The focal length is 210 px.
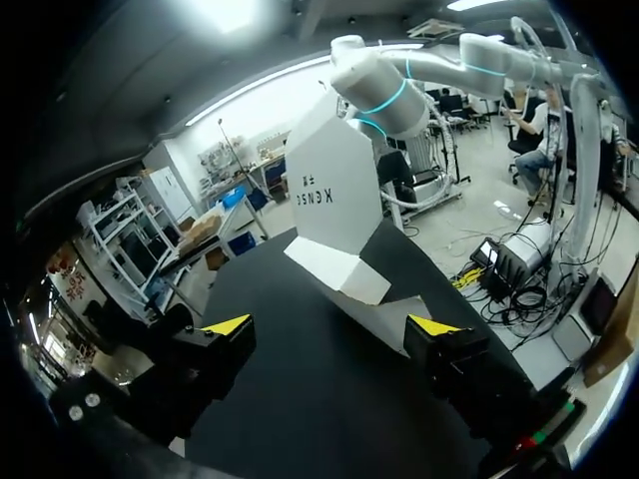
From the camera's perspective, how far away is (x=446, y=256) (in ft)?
4.36

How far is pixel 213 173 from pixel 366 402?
5.04 meters

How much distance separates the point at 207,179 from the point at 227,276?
434.0cm

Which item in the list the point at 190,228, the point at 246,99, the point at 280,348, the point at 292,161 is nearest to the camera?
the point at 292,161

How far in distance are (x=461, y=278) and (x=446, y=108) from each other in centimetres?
378.8

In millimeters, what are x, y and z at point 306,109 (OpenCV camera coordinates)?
(-499, -2992, 3847)

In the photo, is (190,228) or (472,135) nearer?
(190,228)

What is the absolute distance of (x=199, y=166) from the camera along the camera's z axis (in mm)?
3908

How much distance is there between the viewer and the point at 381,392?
0.882 feet

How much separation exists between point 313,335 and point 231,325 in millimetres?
355

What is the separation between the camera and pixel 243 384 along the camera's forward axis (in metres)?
0.36

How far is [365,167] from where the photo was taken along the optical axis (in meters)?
0.15

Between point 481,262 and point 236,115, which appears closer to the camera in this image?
point 481,262

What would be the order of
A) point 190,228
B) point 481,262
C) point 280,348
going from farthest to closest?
point 190,228 > point 481,262 > point 280,348

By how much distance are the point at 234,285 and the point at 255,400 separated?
1.479ft

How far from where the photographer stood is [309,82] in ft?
11.59

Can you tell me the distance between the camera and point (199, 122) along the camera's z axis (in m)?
3.44

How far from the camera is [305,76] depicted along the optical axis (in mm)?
3444

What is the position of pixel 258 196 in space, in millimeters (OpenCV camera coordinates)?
(-1390, -996, 3884)

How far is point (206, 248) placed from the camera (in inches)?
52.48

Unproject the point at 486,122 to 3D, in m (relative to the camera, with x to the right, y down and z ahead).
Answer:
(3.780, -2.991, 3.289)

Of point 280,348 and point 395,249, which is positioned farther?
point 395,249

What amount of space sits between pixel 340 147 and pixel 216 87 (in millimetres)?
4679
